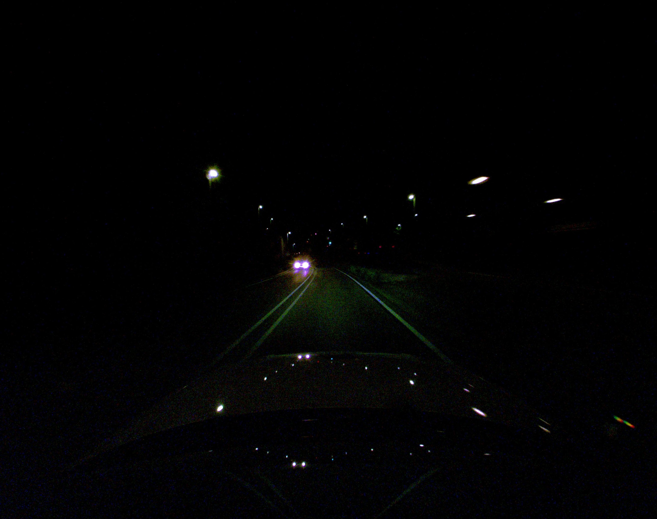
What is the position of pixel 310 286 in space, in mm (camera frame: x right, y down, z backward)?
(-1240, 1561, -13428)

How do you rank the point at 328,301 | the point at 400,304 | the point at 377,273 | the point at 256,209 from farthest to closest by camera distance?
the point at 256,209 > the point at 377,273 > the point at 328,301 > the point at 400,304

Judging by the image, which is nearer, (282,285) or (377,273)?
(282,285)

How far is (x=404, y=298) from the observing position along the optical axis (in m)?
8.17

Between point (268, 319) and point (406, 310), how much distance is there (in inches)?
150

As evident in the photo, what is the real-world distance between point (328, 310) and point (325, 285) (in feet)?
22.0

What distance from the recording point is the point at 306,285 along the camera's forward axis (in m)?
14.4

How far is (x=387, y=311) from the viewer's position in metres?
7.04

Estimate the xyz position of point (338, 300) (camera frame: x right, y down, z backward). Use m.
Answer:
(0.20, 1.52, -8.87)

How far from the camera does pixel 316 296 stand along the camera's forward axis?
10.1 meters

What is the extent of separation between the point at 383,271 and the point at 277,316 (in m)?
9.29

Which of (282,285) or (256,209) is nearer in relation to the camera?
(282,285)

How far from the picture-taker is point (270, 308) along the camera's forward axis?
7.77 meters

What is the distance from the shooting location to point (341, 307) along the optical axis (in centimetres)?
764

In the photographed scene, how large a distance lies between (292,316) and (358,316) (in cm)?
177

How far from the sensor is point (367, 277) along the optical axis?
669 inches

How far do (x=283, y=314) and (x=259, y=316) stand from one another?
64 centimetres

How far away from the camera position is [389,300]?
349 inches

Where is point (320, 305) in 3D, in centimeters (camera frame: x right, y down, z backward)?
(-42, 154, -804)

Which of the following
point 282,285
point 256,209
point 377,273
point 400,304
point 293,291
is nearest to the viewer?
point 400,304

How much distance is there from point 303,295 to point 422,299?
4953mm

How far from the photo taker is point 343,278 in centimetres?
1881

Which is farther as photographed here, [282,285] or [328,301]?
[282,285]
